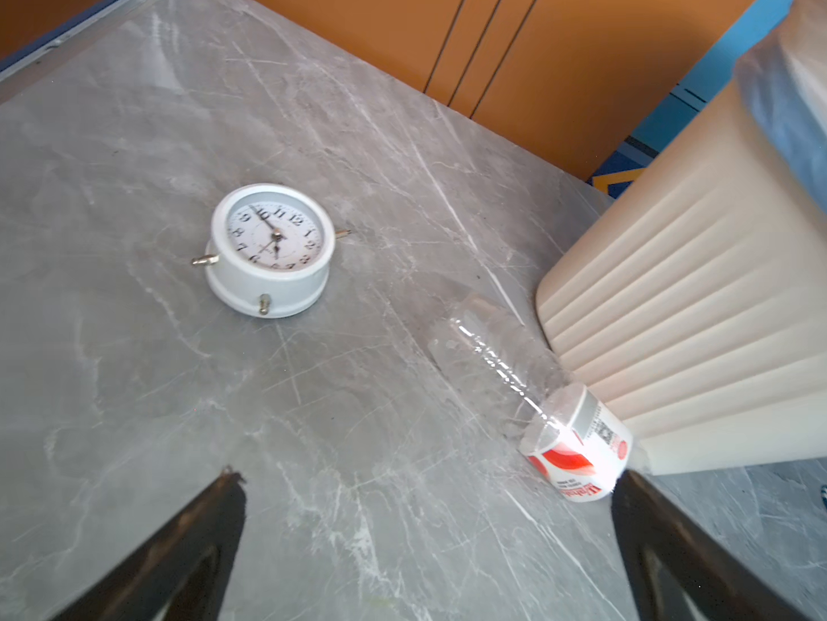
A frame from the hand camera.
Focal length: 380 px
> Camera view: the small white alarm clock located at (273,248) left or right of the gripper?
Left
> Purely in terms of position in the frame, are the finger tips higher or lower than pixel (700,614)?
Higher
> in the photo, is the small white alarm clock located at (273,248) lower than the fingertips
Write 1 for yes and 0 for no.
0
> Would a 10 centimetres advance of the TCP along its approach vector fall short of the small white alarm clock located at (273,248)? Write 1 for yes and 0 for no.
1
